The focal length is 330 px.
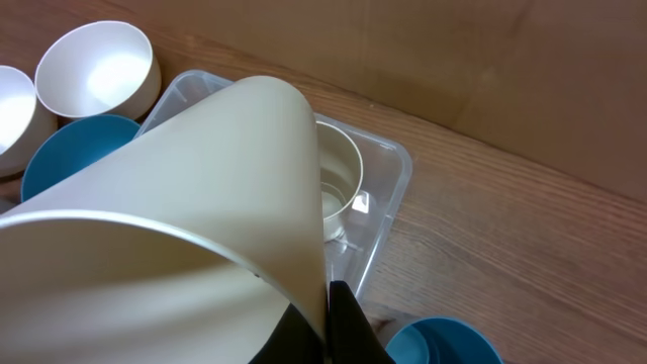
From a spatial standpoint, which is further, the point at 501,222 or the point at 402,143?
the point at 402,143

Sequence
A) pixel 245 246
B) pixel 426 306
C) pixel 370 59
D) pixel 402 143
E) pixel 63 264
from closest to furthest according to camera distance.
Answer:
pixel 245 246 → pixel 63 264 → pixel 426 306 → pixel 370 59 → pixel 402 143

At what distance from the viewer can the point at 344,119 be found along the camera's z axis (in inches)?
19.25

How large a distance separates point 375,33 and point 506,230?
11.61 inches

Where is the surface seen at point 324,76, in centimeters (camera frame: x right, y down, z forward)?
(0.5, -15.9, 50.0)

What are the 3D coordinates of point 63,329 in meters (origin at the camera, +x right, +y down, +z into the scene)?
(-0.083, 0.048, 0.105)

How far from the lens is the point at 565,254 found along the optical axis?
0.41m

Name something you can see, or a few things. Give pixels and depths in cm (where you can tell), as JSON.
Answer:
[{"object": "standing cup", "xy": [338, 182]}, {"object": "container", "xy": [388, 166], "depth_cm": 34.2}]

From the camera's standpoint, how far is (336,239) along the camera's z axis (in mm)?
422

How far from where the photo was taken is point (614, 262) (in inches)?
15.70

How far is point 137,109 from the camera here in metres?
0.48

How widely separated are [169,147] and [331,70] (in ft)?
1.38

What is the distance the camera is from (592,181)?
16.88 inches

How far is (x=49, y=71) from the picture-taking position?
1.581ft

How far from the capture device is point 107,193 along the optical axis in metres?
0.06

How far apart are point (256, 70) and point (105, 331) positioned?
479mm

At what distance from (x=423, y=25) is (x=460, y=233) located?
0.25 meters
